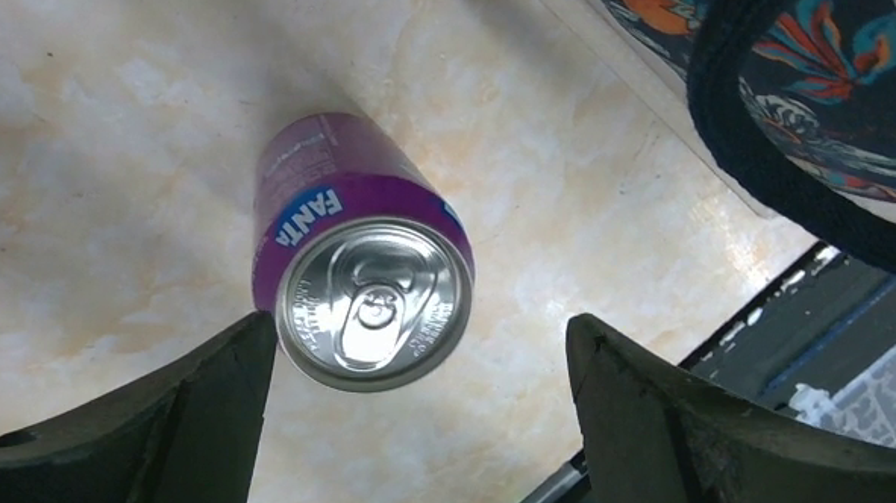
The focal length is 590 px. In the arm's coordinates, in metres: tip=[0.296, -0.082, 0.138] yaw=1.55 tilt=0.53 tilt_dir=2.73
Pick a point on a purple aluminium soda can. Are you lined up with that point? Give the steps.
Purple aluminium soda can: at (366, 264)
Where the gripper would land: (412, 308)
Offset right in the picture ≈ -0.012 m
Offset up in the picture ≈ 0.015 m
Picture right, in the arm's axes = (cos(yaw), sin(yaw)) = (cos(1.55), sin(1.55)) = (0.021, 1.000)
Picture up, in the arm's axes = (-sin(yaw), cos(yaw)) = (-1.000, 0.021)
Move = offset right × picture right + offset up × picture up = -0.012 × (0.021, 1.000) + 0.015 × (-1.000, 0.021) = (-0.015, -0.012) m
Target = tip + move = (0.296, -0.082) + (-0.015, -0.012) = (0.281, -0.094) m
Distance to move = √((-0.015)² + (-0.012)²) = 0.019 m
Lined up (within 0.02 m)? 0.019 < 0.02, so yes
